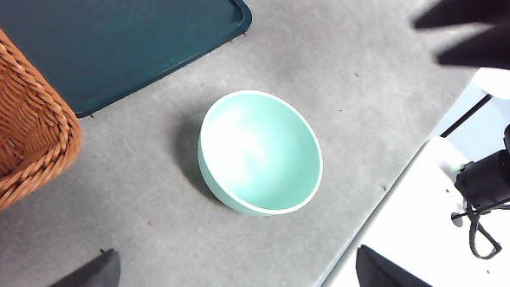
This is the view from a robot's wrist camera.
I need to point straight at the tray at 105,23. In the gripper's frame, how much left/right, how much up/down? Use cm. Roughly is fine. 14 cm to the left, 6 cm up
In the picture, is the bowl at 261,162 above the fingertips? yes
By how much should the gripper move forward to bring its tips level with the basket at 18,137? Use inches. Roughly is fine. 7 in
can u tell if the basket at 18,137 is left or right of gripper left
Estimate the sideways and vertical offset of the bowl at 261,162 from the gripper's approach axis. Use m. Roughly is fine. 0.02 m to the right, 0.07 m down
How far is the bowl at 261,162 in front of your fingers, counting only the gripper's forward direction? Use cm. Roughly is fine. 28 cm
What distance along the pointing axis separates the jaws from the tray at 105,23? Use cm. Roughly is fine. 32 cm
